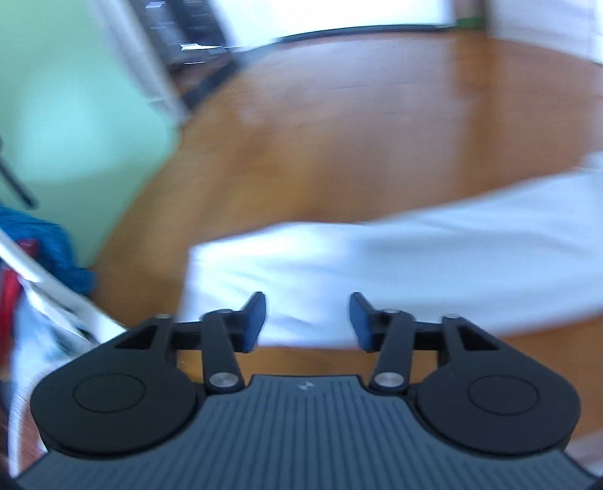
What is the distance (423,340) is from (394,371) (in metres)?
0.031

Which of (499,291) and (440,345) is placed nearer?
(440,345)

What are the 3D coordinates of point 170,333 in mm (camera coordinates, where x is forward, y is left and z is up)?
(83, 45, -29)

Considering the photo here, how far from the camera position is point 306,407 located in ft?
0.176

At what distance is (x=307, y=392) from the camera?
58mm

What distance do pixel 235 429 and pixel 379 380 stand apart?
0.037 meters

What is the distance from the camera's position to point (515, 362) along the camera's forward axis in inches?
2.29

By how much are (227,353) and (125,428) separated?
1.51 inches

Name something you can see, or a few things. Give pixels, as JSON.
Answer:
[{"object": "white-rimmed basket", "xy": [49, 290]}, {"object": "pale green panel", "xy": [75, 132]}]

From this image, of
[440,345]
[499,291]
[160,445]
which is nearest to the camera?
[160,445]

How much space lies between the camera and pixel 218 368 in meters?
0.068

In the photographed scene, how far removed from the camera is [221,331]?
0.087 metres

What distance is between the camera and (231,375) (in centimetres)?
6.4

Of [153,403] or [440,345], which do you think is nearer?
[153,403]

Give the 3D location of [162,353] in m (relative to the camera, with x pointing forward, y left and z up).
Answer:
(0.071, 0.042, -0.032)

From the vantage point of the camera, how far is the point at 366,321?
110 millimetres

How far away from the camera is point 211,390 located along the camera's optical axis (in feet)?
0.195

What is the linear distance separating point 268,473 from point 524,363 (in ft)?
0.240
